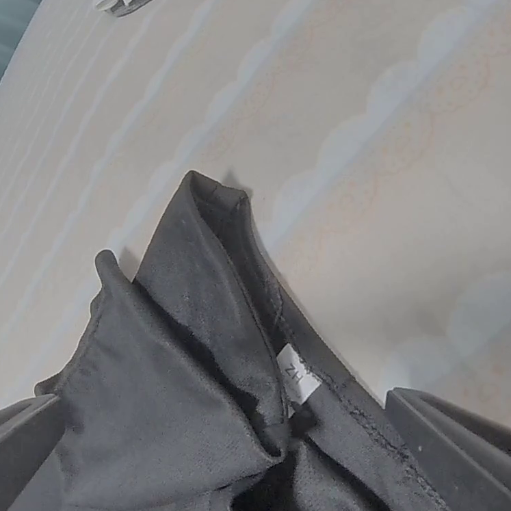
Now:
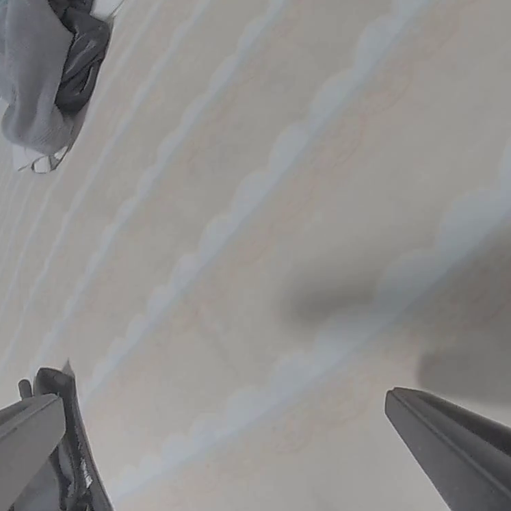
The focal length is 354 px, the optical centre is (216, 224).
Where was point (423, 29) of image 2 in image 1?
out of view
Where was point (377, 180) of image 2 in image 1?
out of view
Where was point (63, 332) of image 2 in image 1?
[208, 139]
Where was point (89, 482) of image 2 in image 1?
[311, 382]
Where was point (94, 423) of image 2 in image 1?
[332, 241]
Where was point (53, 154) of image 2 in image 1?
out of view
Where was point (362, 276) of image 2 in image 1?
out of view
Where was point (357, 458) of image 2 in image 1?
out of view
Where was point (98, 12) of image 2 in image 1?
out of view
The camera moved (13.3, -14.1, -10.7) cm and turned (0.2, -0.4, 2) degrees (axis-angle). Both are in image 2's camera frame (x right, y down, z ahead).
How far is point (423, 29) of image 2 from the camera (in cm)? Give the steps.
Match in image 1: out of view, so can't triangulate
Estimated depth ≈ 11.5 cm
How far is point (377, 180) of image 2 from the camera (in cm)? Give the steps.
Match in image 1: out of view, so can't triangulate
Estimated depth ≈ 12.2 cm
